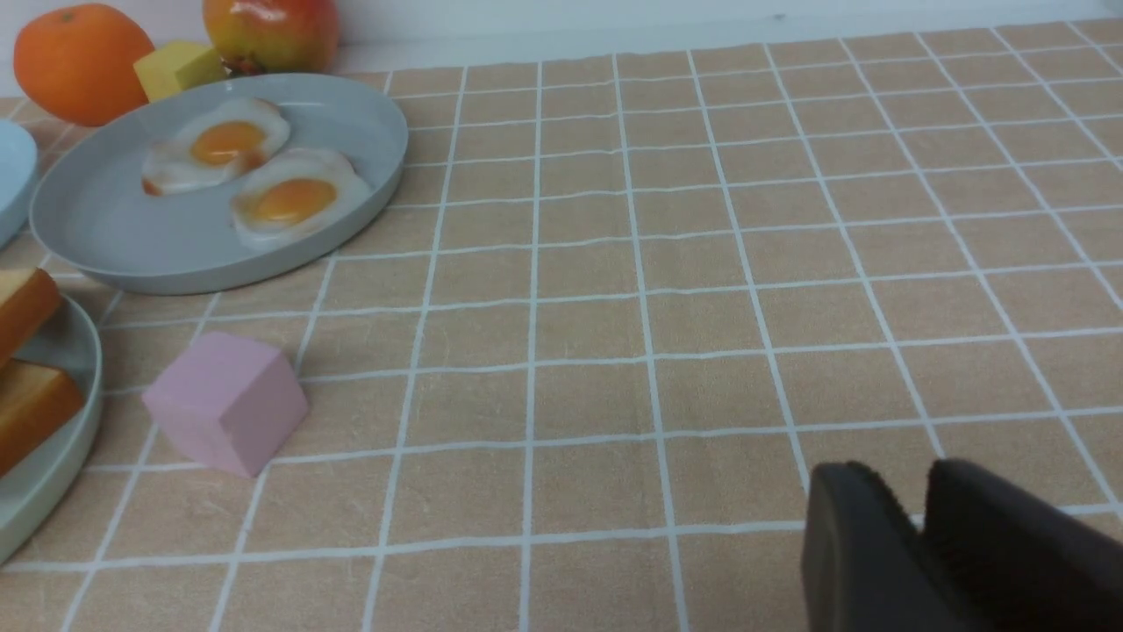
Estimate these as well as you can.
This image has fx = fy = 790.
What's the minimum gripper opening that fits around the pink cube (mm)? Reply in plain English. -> Looks like 47 mm.
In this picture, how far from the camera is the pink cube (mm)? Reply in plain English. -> Looks like 267 mm.
